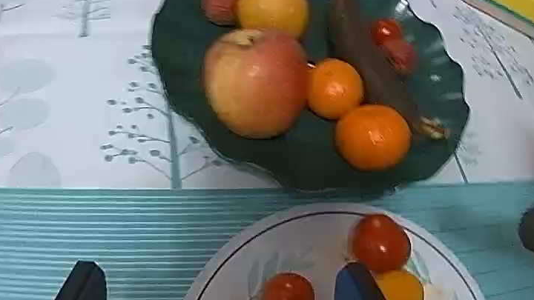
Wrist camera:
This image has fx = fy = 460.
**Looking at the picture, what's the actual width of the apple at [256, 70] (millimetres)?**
Width-wise, the apple at [256, 70] comes in at 60 millimetres.

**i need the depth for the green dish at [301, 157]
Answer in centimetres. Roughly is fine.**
The green dish at [301, 157] has a depth from the camera of 28 centimetres.

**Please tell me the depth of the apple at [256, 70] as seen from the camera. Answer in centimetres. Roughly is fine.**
The z-distance from the camera to the apple at [256, 70] is 25 centimetres.

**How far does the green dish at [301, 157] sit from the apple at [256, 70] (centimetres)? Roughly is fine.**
The distance separating the apple at [256, 70] and the green dish at [301, 157] is roughly 7 centimetres.

